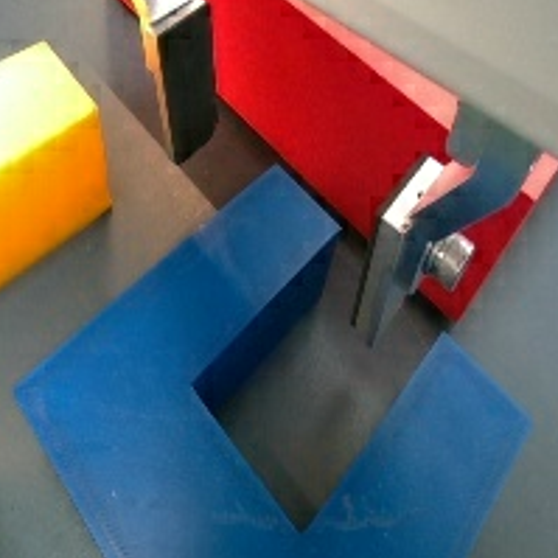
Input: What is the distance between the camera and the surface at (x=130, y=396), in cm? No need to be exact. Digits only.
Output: 11
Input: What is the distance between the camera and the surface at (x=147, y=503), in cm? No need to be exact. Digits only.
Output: 10
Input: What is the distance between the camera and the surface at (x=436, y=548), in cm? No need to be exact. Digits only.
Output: 10
